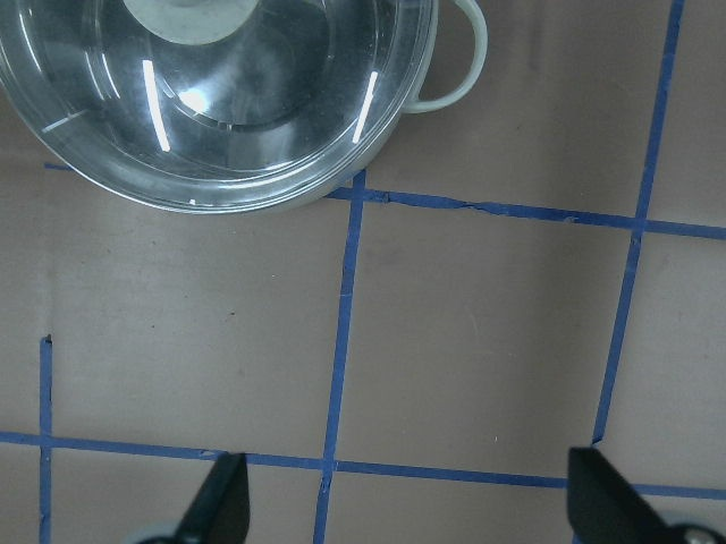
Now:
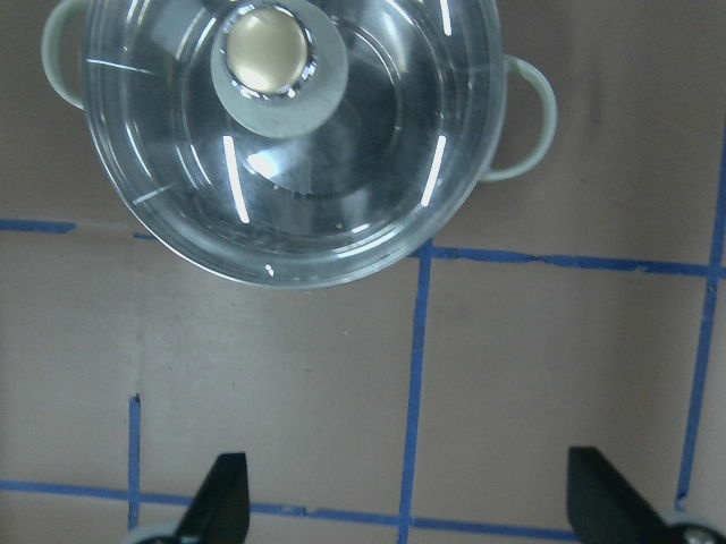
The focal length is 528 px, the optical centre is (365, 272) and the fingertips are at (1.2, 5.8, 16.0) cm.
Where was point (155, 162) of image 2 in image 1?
[59, 73]
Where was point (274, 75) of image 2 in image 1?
out of view
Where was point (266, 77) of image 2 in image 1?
out of view
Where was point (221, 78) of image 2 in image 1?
out of view
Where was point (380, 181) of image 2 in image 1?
[310, 115]
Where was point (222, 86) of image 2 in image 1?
out of view
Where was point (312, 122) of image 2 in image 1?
[225, 30]
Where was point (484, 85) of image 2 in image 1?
[414, 6]
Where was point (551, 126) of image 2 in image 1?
[481, 56]
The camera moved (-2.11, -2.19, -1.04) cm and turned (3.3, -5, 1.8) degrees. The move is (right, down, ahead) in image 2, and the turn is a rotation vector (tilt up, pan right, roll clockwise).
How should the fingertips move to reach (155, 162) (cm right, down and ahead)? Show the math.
Same point in image 1: (59, 73)
Lens distortion: small
Corrected for the turn = (59, 73) rotated by (-3.3, 5, -1.8) degrees = (118, 123)
Parallax in y = 123 - 162 = -39 px
Pixels from centre = 123 - 272 = -149 px
Depth = (focal length · move down - pixels from centre · move ahead) / parallax = (528 · (-2.19) - (-149) · (-1.04)) / (-39) = (-1156.32 - 154.96) / (-39) = -1311.28 / (-39) = 33.6 cm
Right of the camera = (x - centre x) · depth / focal length = (155 - 365) · 33.6 / 528 = -13.4 cm
Down from the camera = (y - centre y) · depth / focal length = (162 - 272) · 33.6 / 528 = -7.0 cm
Offset = (right, down, depth) - fingertips = (-13.4, -7.0, 33.6) - (1.2, 5.8, 16.0) = (-14.6, -12.8, 17.6) cm
Between the fingers? no
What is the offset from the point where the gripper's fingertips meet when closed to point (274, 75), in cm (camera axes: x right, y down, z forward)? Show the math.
Same point in image 1: out of view, so can't triangulate
Estimated depth ≈ 24.1 cm
Right of the camera = (x - centre x) · depth / focal length = (274 - 365) · 24.1 / 528 = -4.2 cm
Down from the camera = (y - centre y) · depth / focal length = (75 - 272) · 24.1 / 528 = -9.0 cm
Offset = (right, down, depth) - fingertips = (-4.2, -9.0, 24.1) - (1.2, 5.8, 16.0) = (-5.4, -14.8, 8.1) cm
Between the fingers? no
